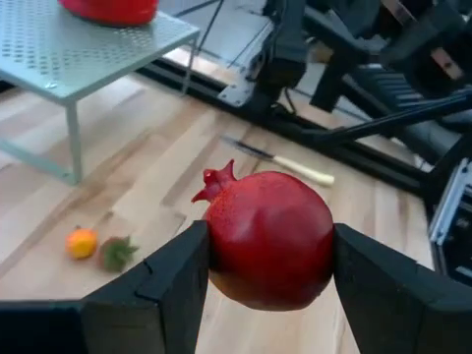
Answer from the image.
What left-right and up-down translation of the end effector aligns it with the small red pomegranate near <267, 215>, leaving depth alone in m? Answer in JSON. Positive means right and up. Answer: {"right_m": -0.002, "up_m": 0.013}
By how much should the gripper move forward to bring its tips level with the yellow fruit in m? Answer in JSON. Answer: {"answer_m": 0.189}
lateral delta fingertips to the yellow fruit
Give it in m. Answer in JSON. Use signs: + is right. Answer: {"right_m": -0.176}
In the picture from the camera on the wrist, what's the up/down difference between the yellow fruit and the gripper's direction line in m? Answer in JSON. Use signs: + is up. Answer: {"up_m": -0.121}
